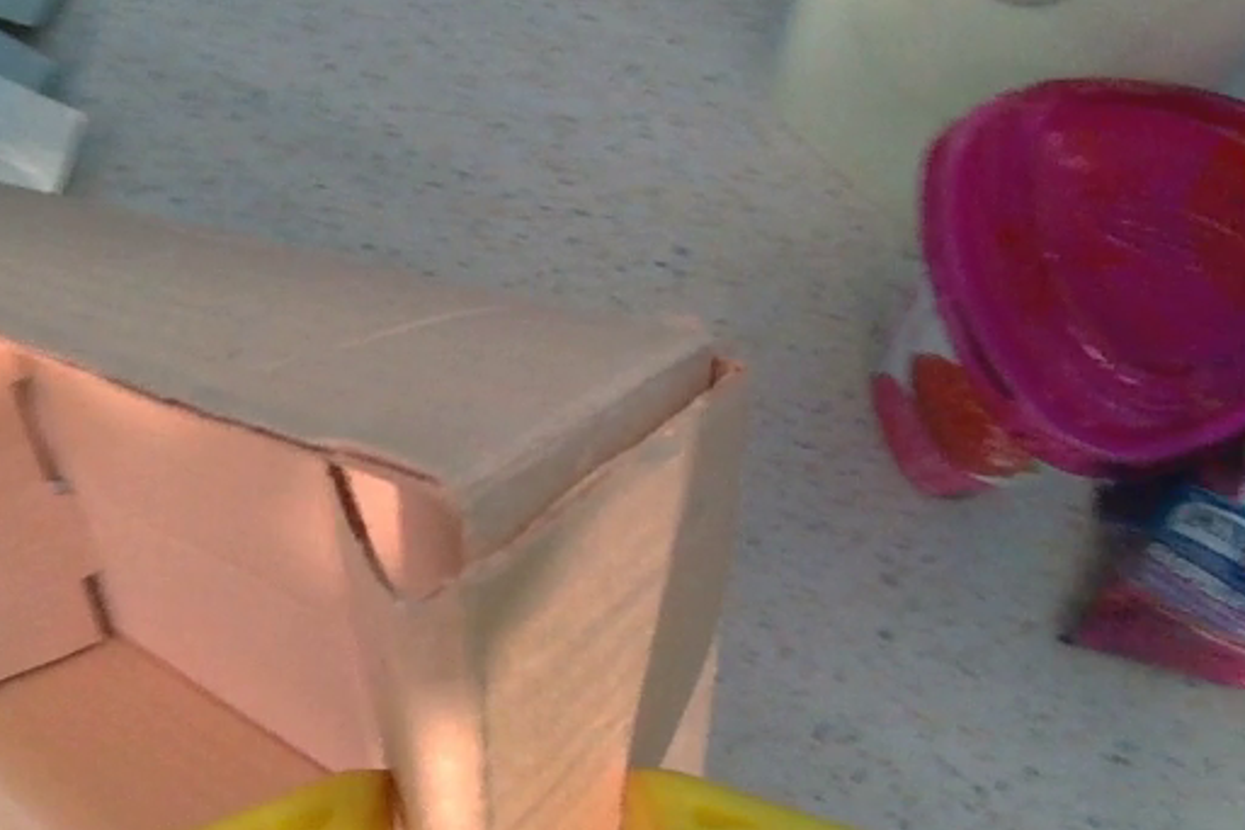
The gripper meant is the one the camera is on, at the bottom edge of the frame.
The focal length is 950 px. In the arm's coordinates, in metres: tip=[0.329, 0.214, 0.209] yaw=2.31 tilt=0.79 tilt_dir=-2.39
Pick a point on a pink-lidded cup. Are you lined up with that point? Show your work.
Pink-lidded cup: pixel (1098, 275)
Going straight down, the gripper lands at: (507, 818)
Offset right in the image: about 0.132 m
Offset up in the image: about 0.110 m
Image right, in the arm's axes = (cos(yaw), sin(yaw)) = (cos(2.31), sin(2.31)) = (-0.674, 0.739)
Image up, in the arm's axes = (-sin(yaw), cos(yaw)) = (-0.739, -0.674)
Move = offset right * image right + offset up * image up = 0.132 * (-0.674, 0.739) + 0.110 * (-0.739, -0.674) = (-0.170, 0.023) m
Goal = tip + move = (0.329, 0.214) + (-0.170, 0.023) = (0.159, 0.237) m
Length of the move = sqrt((-0.170)^2 + 0.023^2) = 0.172 m
Lined up (within 0.02 m)? 0.172 >= 0.02, so no
